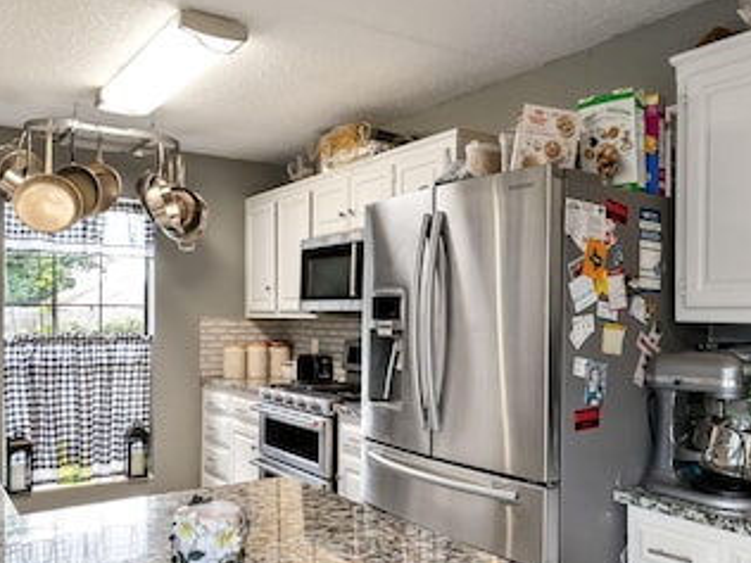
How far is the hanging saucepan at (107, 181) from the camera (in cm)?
386.8
